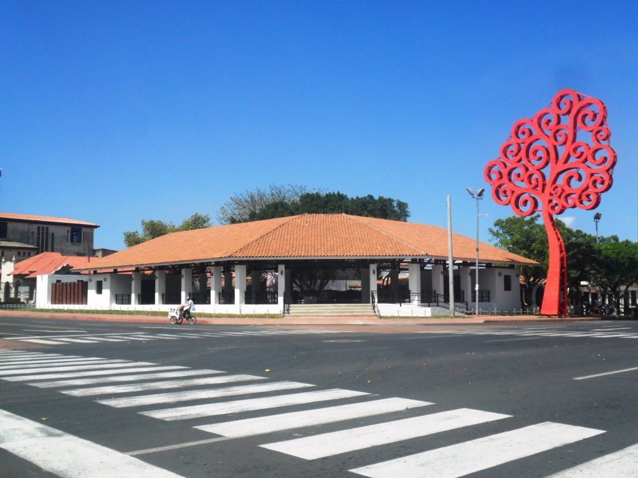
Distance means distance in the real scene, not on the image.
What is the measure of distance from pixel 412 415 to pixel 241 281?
35659 millimetres

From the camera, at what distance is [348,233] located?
46.5 meters

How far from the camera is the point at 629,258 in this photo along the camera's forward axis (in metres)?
54.8

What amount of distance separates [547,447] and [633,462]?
797 mm

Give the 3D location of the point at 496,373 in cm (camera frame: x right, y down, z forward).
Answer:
(345, 260, 1176)

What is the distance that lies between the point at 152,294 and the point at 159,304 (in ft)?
18.9

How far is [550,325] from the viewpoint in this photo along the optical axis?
32.4 meters

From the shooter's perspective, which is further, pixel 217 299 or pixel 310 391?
pixel 217 299

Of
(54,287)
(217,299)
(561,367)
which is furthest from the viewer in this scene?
(54,287)

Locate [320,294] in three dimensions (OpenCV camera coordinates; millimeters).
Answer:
(135, 4822, 52469)

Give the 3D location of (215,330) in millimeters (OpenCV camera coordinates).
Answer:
(-4524, 4032, 26625)

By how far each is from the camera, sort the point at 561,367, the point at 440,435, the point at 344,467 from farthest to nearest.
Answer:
the point at 561,367 > the point at 440,435 > the point at 344,467

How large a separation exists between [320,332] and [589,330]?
11.5 m

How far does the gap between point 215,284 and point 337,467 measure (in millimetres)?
40286

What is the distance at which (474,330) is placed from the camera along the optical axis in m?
27.0

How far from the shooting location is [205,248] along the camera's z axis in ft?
155

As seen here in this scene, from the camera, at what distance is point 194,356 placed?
49.5 feet

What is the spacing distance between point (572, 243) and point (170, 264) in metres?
33.2

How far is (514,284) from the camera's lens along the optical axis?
164 ft

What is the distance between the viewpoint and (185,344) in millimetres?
18859

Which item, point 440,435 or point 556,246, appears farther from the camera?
point 556,246

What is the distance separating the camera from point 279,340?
20156 millimetres

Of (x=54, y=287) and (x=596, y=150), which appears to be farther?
(x=54, y=287)
